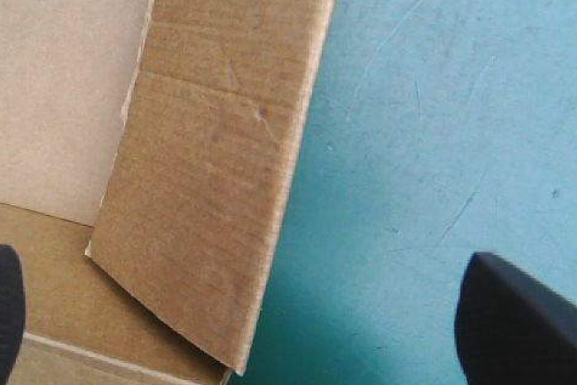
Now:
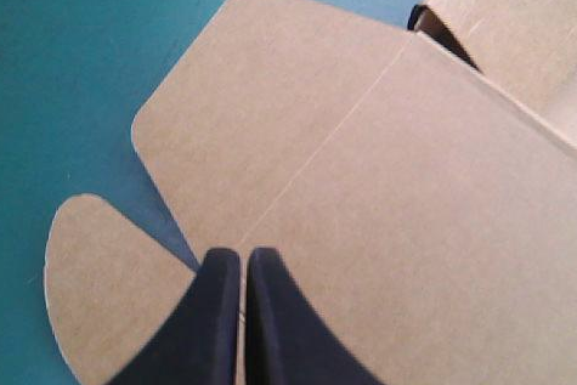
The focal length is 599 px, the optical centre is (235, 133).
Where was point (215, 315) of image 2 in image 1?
on the gripper
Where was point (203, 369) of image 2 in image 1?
on the gripper
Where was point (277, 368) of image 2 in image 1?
on the gripper
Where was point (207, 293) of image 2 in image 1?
on the gripper
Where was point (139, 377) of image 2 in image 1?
on the gripper
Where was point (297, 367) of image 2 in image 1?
on the gripper
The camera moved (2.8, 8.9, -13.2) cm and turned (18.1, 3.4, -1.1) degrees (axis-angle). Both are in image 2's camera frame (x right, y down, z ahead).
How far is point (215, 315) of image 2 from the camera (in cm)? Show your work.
Match in image 1: it moves with the camera, so can't triangulate
Depth by eye ~ 9.1 cm
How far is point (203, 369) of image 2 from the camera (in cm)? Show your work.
Match in image 1: it moves with the camera, so can't triangulate
Depth by eye ~ 7.6 cm
